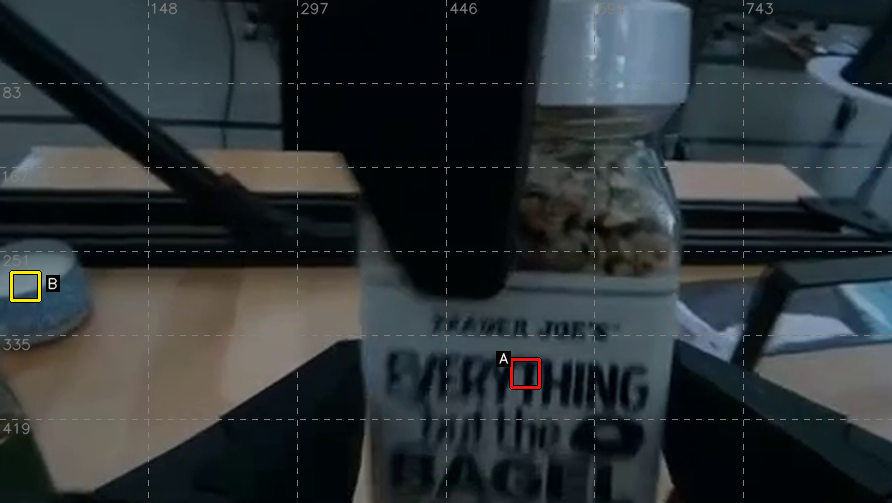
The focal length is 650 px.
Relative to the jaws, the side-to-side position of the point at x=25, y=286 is 251 millimetres left.
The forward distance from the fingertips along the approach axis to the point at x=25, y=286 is 235 millimetres.
